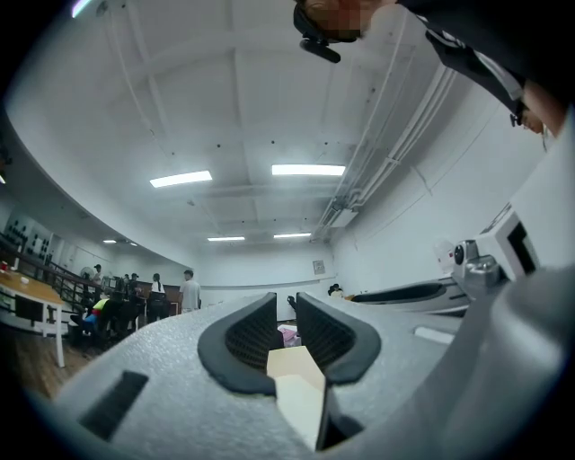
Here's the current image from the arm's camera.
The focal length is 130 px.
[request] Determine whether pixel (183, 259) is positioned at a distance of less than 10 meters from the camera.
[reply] yes
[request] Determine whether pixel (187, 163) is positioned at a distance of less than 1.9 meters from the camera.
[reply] no
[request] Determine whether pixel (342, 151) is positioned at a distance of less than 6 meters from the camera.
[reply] yes
